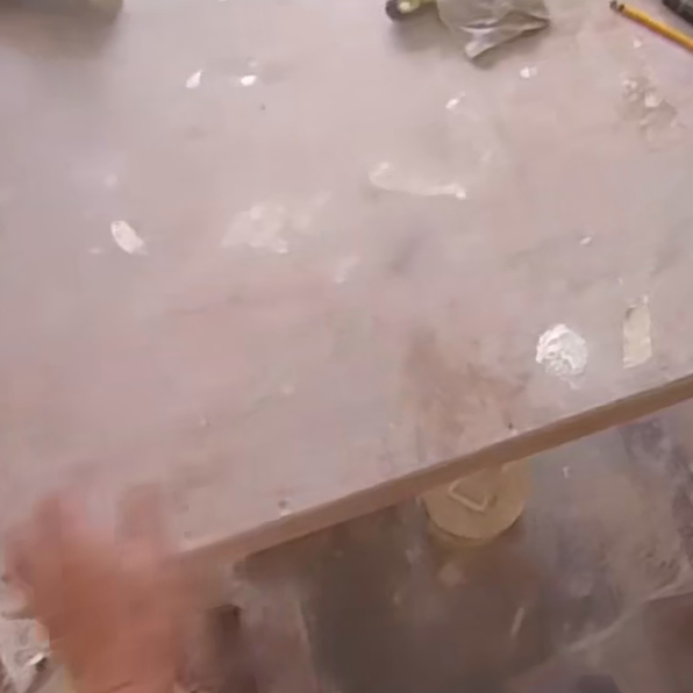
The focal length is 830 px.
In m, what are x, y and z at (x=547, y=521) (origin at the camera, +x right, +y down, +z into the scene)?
(0.347, 0.295, 1.408)

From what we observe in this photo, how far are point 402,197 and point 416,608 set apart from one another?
831 millimetres

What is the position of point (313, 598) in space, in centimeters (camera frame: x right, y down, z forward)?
(-4.5, 40.5, 140.5)

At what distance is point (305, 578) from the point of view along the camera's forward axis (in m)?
1.417

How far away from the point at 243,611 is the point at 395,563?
0.838 feet

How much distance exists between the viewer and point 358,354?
71.2 centimetres

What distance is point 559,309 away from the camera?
0.717 metres

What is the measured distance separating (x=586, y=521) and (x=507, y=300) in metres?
0.813

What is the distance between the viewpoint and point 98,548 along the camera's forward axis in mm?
541

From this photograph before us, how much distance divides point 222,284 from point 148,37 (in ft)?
0.909

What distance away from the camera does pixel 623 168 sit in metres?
0.757

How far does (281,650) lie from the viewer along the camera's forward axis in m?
1.379

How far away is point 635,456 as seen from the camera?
1.427 metres

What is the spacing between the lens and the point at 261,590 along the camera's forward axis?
1.418 m

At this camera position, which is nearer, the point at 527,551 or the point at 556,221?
the point at 556,221

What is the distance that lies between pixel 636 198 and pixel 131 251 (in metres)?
0.463

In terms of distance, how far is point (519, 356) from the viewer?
70.9 cm

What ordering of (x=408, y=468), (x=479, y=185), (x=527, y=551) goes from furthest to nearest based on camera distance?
1. (x=527, y=551)
2. (x=479, y=185)
3. (x=408, y=468)

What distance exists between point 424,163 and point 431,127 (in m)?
0.042

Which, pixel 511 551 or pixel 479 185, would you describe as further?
pixel 511 551

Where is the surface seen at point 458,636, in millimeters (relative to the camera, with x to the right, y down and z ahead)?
(187, 462, 1360)

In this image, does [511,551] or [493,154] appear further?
[511,551]

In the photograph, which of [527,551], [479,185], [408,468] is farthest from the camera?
[527,551]
